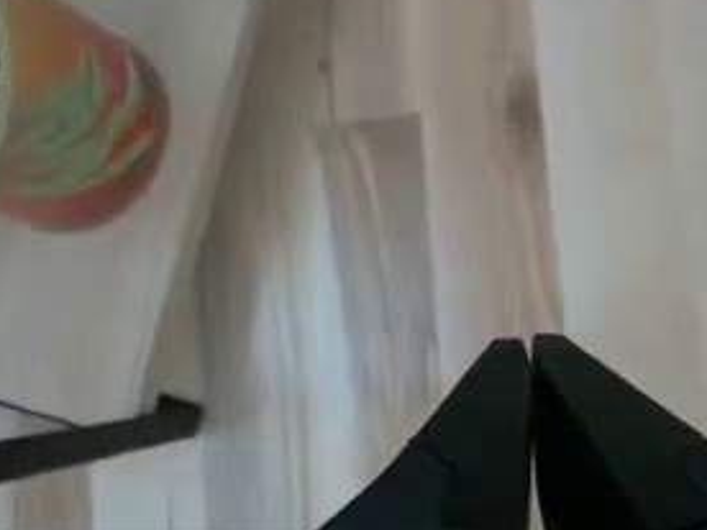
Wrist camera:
Operator: Give me the depth of the point at 121,6. Reply in plain English.
Robot: It's 0.278 m away.
Operator: Estimate how far from the lens the point at 477,67 is. Reply in plain English.
Robot: Approximately 0.292 m.
Operator: How far do you reckon the point at 113,226 is from the point at 103,14? Reply in plain English.
Robot: About 0.071 m, straight-line.
Operator: Estimate the camera's range to the point at 29,203. Reply in plain English.
Robot: Estimated at 0.238 m.
Operator: Quick one: depth of the point at 113,226? Reply in plain English.
Robot: Maybe 0.270 m.
Operator: I'd like the distance from the camera to the point at 436,229. Reply in plain English.
Robot: 0.290 m.
Operator: At what distance from the camera does the point at 103,14 appear? Reply in plain English.
Robot: 0.279 m from the camera.
